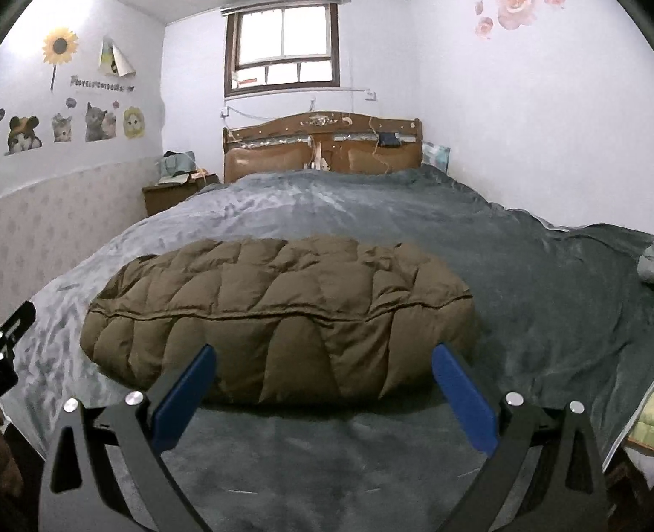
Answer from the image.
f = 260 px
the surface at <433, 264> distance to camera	0.33 m
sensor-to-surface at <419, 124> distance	2.06 m
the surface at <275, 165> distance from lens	2.12 m
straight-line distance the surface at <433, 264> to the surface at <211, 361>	0.30 m
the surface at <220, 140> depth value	2.15 m
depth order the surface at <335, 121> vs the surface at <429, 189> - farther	the surface at <335, 121>
